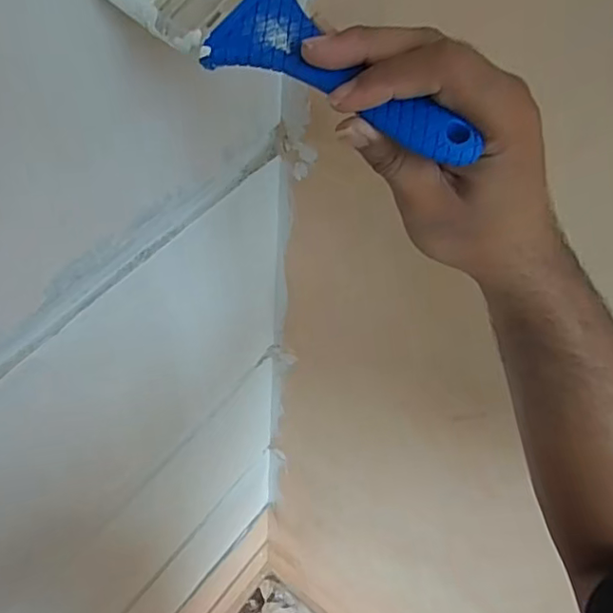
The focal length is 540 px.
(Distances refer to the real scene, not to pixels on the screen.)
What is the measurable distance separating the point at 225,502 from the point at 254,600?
97.9cm

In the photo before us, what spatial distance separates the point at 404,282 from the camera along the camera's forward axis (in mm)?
527

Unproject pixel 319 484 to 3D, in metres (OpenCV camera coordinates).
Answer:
(0.020, 0.331, 0.988)

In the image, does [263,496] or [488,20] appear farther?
[263,496]

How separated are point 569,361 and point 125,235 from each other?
289 mm

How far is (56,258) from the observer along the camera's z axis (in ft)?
1.095

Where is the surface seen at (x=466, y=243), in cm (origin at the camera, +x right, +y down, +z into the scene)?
(7.7, -3.0, 29.0)

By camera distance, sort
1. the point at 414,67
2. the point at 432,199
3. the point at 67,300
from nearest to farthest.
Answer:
the point at 414,67 < the point at 432,199 < the point at 67,300

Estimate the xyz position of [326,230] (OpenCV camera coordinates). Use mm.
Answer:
(15, -72, 548)

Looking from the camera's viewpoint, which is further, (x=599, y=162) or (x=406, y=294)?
(x=406, y=294)

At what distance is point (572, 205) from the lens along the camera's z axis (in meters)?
0.408

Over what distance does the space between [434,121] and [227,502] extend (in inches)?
34.72

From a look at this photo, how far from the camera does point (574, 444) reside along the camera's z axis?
344 mm

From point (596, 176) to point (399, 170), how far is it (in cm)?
18.3

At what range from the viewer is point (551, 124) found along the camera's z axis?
1.278ft

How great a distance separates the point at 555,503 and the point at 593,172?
21.7 centimetres

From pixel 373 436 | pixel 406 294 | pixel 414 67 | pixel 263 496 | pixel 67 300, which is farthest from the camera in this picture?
pixel 263 496

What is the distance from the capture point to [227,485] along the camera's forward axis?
94.2 centimetres

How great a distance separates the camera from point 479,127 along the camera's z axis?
0.833 ft

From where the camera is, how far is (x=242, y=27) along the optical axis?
10.37 inches

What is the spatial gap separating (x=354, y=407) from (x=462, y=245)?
0.451 meters

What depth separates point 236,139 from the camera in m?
0.439

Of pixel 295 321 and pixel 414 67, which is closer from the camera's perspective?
pixel 414 67
